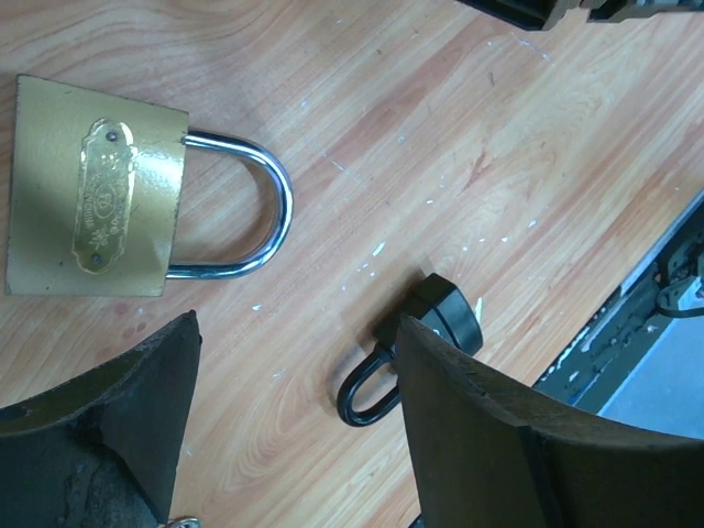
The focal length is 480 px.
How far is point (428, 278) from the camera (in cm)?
25.4
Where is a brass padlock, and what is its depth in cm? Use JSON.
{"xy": [100, 142], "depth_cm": 14.6}
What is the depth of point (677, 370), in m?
0.537
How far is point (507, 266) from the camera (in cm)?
30.4
